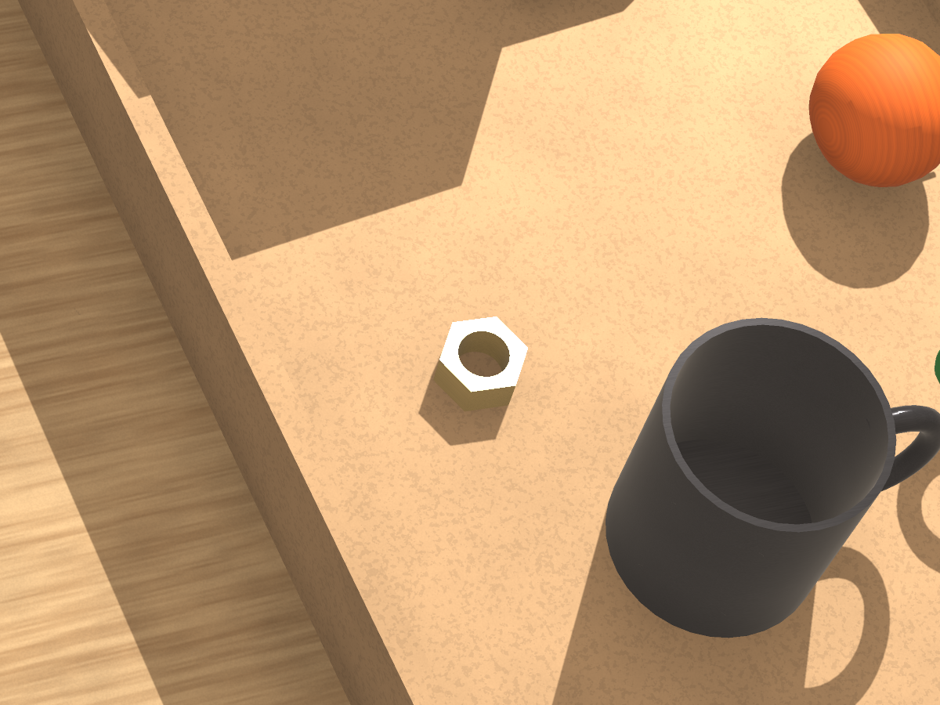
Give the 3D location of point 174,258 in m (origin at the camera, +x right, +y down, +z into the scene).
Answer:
(-0.114, -0.036, 0.918)

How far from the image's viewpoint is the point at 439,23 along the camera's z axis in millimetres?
1049

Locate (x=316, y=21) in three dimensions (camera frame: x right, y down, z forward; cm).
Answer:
(-6.7, -14.4, 103.8)

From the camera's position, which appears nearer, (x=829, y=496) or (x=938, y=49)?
(x=829, y=496)

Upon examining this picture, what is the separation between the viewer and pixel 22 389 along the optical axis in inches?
36.67

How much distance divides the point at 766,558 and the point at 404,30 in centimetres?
31.4

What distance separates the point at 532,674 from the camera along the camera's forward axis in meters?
0.90

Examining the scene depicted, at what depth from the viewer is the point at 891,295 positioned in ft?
3.33

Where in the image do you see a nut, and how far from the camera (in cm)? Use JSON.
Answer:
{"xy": [489, 344], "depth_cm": 96.3}

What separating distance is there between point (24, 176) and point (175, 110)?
70 millimetres

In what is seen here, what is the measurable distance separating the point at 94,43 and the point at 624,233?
238 millimetres

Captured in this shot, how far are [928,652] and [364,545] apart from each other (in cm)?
24.3

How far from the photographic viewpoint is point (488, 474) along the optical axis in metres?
0.94

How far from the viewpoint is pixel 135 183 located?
3.073 feet

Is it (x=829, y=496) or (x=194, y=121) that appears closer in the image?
(x=829, y=496)

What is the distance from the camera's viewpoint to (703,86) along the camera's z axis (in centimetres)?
105.5

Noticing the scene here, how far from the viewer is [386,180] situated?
1004mm

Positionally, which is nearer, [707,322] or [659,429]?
[659,429]
